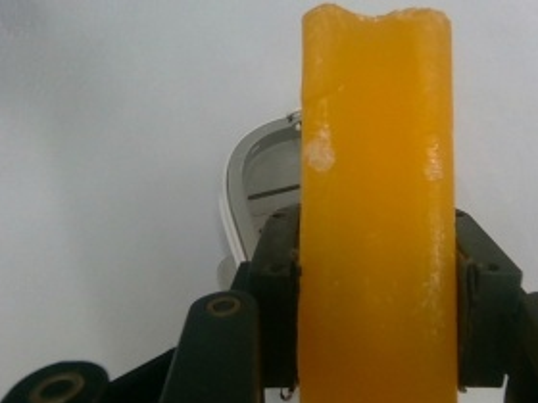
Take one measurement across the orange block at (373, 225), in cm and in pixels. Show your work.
Physical size: about 3.0 cm
Edges: (300, 225), (452, 225)
Size in pixels = 452 - 300 = 152 px
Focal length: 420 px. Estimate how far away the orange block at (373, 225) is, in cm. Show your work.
Depth = focal length * physical size / size in pixels = 420 * 3.0 / 152 = 8.3 cm
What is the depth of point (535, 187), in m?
0.240
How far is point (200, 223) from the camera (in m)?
0.227
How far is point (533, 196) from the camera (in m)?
0.238
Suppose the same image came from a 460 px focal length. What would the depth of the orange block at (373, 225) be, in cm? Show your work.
Depth = focal length * physical size / size in pixels = 460 * 3.0 / 152 = 9.1 cm
